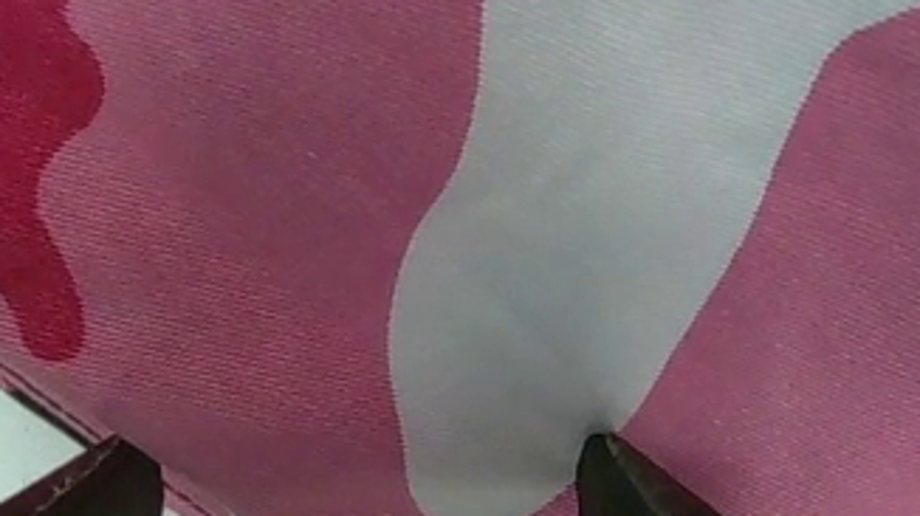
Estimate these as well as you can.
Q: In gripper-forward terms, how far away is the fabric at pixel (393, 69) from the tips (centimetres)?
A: 0.8 centimetres.
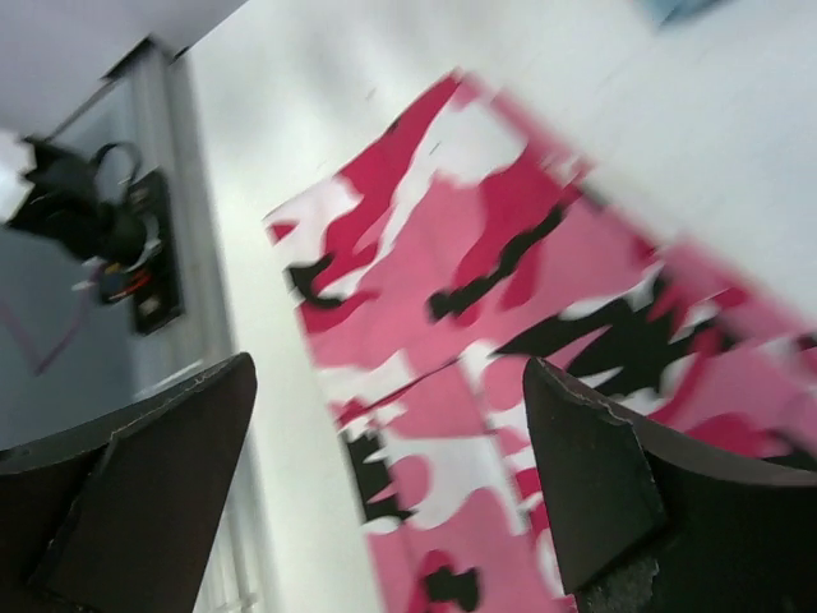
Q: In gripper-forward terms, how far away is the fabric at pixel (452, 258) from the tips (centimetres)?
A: 18.6 centimetres.
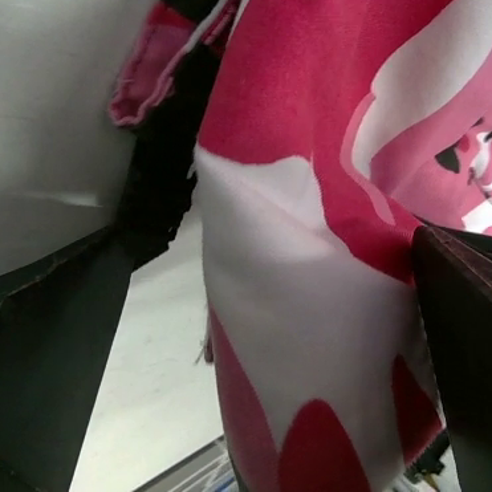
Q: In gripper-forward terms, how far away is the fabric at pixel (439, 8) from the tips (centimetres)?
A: 4.3 centimetres.
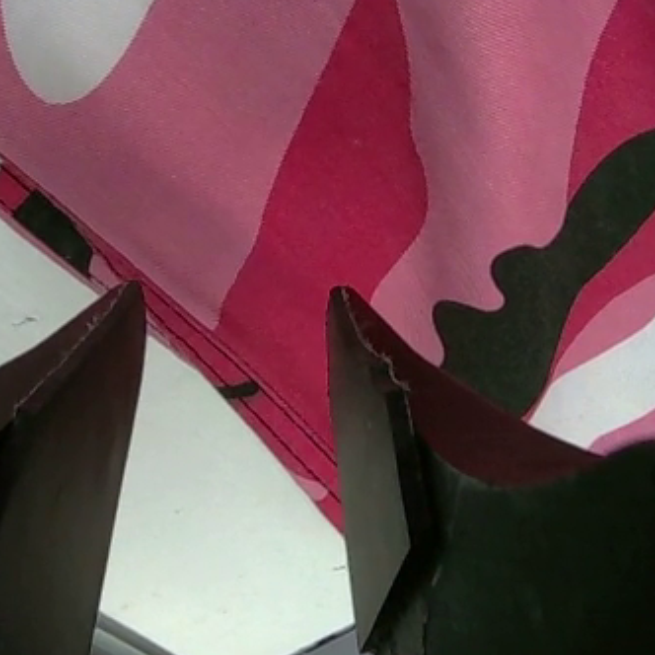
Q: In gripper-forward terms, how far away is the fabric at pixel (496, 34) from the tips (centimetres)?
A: 5.1 centimetres.
